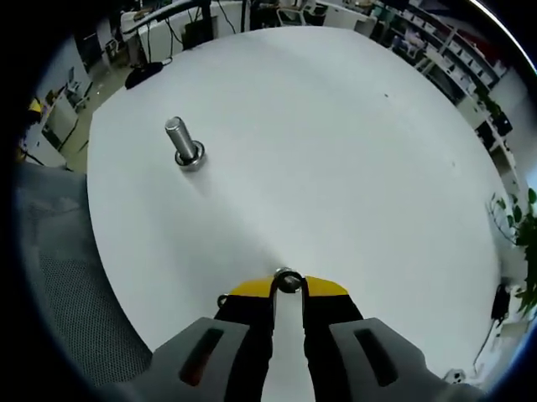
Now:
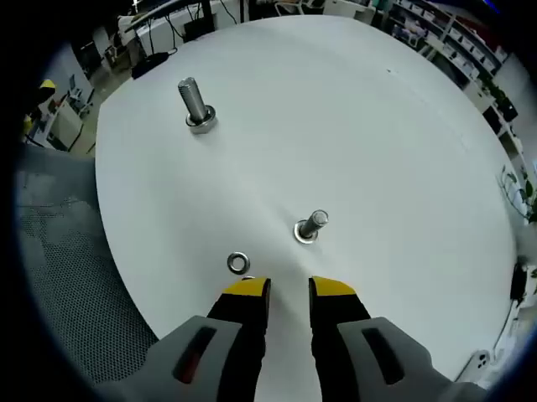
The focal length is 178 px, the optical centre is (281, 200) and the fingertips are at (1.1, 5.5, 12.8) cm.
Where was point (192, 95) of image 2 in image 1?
[180, 135]
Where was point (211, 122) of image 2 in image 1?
[200, 161]
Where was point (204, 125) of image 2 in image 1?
[193, 164]
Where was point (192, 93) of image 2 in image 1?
[180, 134]
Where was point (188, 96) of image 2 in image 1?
[176, 137]
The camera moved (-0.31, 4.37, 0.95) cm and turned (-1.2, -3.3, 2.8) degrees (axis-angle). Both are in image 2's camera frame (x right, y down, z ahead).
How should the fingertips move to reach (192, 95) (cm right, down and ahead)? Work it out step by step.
Same point in image 1: (180, 135)
Lens distortion: too large to triangulate
Depth ≈ 13.6 cm
Right of the camera ≈ -8.8 cm
Down from the camera ≈ -10.4 cm
Offset = (right, down, depth) - fingertips = (-8.8, -10.4, 13.6) - (1.1, 5.5, 12.8) = (-9.9, -15.9, 0.8) cm
Between the fingers? no
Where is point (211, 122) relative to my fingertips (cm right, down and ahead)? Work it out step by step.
Same point in image 1: (200, 161)
Lens distortion: too large to triangulate
Depth ≈ 17.5 cm
Right of the camera ≈ -8.0 cm
Down from the camera ≈ -8.7 cm
Offset = (right, down, depth) - fingertips = (-8.0, -8.7, 17.5) - (1.1, 5.5, 12.8) = (-9.1, -14.2, 4.7) cm
Between the fingers? no
